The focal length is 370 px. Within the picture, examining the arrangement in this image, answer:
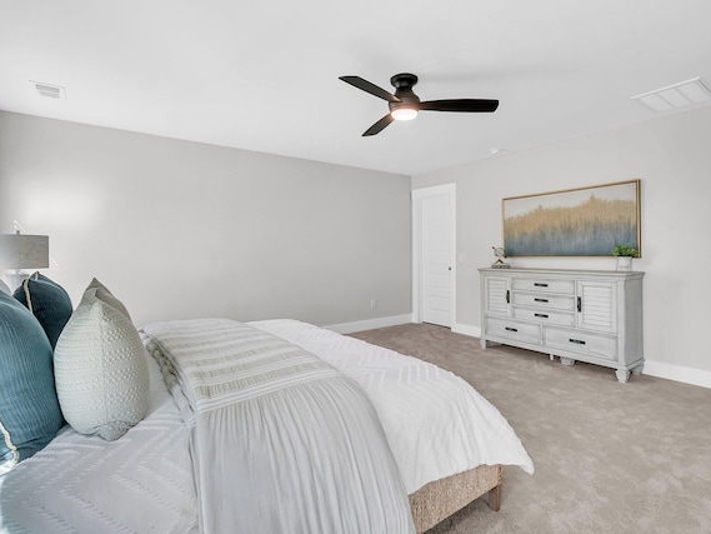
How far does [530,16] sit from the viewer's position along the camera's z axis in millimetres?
1966

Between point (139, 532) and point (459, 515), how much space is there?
1.38 meters

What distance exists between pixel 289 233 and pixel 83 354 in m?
3.76

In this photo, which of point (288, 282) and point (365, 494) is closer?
point (365, 494)

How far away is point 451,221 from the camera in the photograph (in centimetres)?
546

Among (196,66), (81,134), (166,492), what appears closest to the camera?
(166,492)

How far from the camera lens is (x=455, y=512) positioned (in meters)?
1.61

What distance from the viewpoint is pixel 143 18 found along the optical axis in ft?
6.62

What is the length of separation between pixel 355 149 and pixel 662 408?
12.7 ft

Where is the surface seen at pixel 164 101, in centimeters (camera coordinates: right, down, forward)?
(-158, -137, 309)

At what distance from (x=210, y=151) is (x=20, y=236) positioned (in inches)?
84.2

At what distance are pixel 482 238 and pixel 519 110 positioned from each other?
2050mm

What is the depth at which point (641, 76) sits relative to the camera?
8.52 feet

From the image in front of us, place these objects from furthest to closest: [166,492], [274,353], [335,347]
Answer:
[335,347], [274,353], [166,492]

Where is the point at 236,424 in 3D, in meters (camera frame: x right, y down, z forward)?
(-0.36, 0.48, 1.12)

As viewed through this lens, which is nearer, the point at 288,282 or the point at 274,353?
the point at 274,353

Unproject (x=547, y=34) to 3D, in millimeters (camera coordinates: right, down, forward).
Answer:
(1139, -1372, 2121)

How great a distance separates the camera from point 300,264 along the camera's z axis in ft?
16.1

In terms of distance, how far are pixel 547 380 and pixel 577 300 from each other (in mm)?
893

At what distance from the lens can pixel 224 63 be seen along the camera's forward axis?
8.13ft

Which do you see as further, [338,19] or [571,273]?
[571,273]

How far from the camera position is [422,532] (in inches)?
57.2

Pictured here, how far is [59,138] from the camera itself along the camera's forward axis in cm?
351
